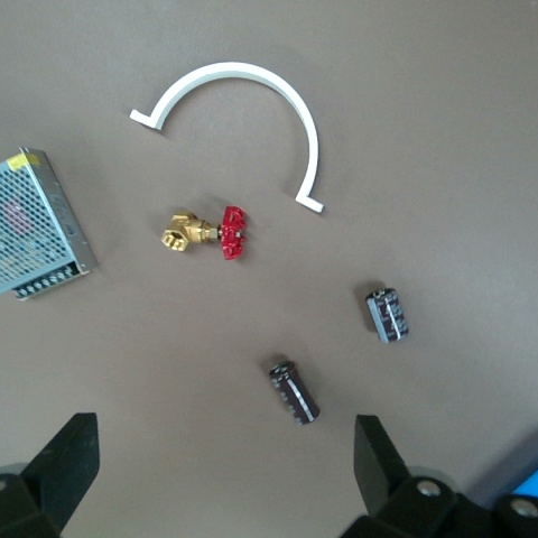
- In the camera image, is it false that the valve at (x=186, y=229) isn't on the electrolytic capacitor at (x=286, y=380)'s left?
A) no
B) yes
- B
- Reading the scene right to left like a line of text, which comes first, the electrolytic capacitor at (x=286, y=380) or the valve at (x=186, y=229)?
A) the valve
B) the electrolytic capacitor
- B
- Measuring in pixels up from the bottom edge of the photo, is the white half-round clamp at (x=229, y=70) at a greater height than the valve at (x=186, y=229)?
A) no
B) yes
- B
